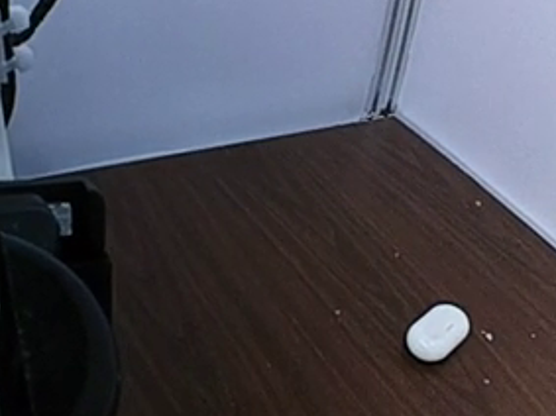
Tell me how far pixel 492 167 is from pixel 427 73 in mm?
163

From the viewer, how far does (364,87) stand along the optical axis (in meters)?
0.949

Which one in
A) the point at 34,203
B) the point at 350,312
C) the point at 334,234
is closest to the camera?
the point at 34,203

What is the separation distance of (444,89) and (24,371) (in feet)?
2.718

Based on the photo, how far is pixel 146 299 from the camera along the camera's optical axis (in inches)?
21.94

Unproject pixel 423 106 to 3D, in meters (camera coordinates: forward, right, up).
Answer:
(0.906, 0.203, 0.136)

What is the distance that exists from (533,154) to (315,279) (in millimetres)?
330

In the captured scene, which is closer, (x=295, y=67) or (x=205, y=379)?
(x=205, y=379)

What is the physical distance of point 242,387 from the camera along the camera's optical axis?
49.9cm

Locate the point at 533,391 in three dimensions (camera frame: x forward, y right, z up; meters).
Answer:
(0.539, 0.223, -0.160)

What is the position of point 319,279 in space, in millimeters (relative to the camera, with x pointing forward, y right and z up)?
(615, 38, -66)

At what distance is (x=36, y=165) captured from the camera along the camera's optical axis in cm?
72.9

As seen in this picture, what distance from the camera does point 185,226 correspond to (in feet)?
2.113

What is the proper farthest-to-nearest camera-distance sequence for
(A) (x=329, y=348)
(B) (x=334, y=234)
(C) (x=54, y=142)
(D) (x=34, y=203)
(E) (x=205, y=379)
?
(C) (x=54, y=142)
(B) (x=334, y=234)
(A) (x=329, y=348)
(E) (x=205, y=379)
(D) (x=34, y=203)

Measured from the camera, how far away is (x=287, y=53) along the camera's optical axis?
32.94 inches

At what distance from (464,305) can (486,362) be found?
70mm

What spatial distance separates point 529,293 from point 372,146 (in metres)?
0.286

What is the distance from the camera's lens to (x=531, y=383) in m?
0.544

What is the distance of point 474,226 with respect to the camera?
725 mm

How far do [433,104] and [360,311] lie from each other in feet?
1.298

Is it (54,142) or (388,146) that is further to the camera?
(388,146)

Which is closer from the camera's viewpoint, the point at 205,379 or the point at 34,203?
the point at 34,203

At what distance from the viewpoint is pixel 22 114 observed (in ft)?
2.239
